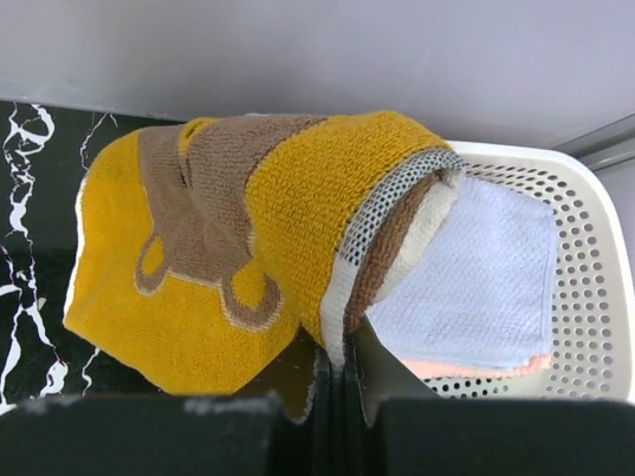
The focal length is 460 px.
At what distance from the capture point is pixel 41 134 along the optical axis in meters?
0.327

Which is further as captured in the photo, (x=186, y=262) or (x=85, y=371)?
(x=85, y=371)

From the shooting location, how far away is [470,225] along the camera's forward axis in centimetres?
30.9

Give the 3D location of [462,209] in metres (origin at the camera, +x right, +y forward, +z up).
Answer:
(0.098, 0.307, 0.019)

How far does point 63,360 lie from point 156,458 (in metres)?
0.325

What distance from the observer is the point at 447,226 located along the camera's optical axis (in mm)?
303

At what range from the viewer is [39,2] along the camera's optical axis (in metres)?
0.230

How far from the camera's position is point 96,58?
278mm

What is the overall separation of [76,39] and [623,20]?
0.969ft

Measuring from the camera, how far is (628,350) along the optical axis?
363 millimetres

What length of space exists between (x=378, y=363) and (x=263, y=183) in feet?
0.172

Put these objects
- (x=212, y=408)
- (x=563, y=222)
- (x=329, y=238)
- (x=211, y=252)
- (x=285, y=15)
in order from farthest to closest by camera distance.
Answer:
(x=563, y=222) > (x=285, y=15) > (x=211, y=252) > (x=329, y=238) > (x=212, y=408)

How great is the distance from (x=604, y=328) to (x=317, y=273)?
1.254 ft

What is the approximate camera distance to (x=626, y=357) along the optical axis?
36.3 cm

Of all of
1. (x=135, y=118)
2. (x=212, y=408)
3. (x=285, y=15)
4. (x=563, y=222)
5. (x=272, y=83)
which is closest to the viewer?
(x=212, y=408)

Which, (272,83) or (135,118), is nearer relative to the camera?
(272,83)

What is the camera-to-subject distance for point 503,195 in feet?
1.065

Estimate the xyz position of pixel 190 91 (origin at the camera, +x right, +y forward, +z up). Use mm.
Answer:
(-85, 319, 99)

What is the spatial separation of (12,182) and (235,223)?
25.5 centimetres

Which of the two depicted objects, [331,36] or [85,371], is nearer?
[331,36]

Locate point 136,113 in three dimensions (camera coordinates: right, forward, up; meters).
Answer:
(-0.132, 0.349, 0.091)

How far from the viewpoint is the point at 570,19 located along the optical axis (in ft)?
0.786

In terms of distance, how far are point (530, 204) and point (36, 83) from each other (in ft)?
1.127
